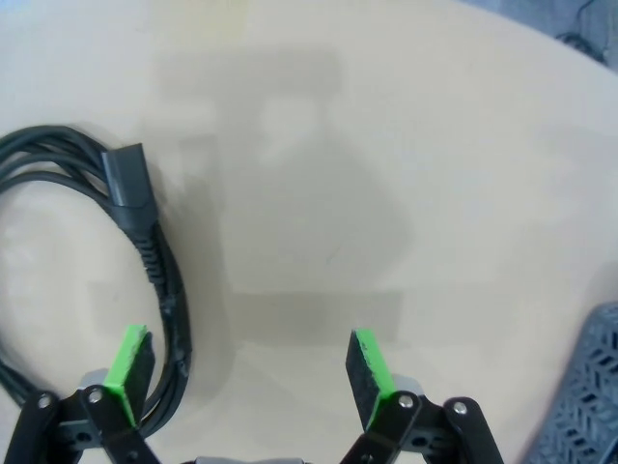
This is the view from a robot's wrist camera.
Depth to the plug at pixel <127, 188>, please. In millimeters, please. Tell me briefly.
Seen from the camera, the plug at pixel <127, 188> lies at a depth of 121 millimeters.

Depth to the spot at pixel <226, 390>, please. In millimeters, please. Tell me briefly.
Seen from the camera, the spot at pixel <226, 390> lies at a depth of 171 millimeters.

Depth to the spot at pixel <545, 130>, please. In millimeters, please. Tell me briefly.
Seen from the camera, the spot at pixel <545, 130> lies at a depth of 158 millimeters.

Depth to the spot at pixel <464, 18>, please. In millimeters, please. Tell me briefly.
Seen from the camera, the spot at pixel <464, 18> lies at a depth of 139 millimeters.

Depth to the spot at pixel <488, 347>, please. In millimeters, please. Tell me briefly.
Seen from the camera, the spot at pixel <488, 347> lies at a depth of 186 millimeters.

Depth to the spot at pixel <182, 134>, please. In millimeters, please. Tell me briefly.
Seen from the camera, the spot at pixel <182, 134> lies at a depth of 140 millimeters.

